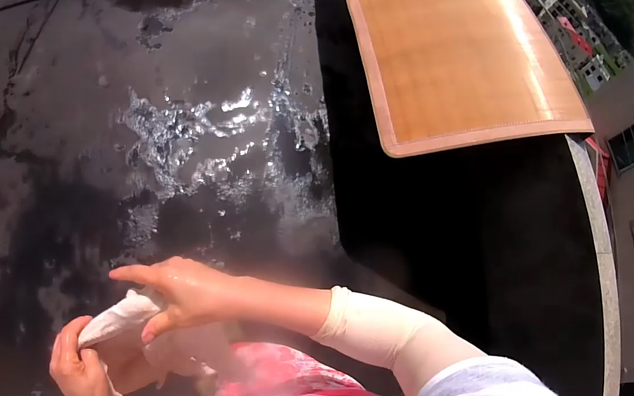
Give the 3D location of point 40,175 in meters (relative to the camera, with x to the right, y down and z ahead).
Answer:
(-1.149, -0.123, 1.149)

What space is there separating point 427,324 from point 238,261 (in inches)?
41.00

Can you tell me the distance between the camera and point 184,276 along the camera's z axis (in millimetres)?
322

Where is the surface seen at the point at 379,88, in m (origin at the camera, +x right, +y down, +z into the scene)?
(0.248, -0.422, 1.313)

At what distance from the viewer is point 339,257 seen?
1411 millimetres

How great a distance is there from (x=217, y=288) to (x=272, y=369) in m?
0.300

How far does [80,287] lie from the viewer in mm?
1047

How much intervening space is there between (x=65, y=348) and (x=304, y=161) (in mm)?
1323

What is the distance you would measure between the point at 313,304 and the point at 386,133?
1.001 m

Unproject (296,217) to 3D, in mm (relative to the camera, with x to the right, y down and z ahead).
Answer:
(-82, 78, 1415)

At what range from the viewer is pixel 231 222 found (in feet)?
4.410

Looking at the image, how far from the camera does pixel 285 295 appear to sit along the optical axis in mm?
349

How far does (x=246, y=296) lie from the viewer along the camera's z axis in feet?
1.106

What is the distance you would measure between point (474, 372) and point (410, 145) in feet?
3.297

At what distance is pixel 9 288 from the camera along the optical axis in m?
0.928

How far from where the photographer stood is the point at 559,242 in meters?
1.160

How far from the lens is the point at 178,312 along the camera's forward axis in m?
0.319

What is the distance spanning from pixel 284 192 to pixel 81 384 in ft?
3.968
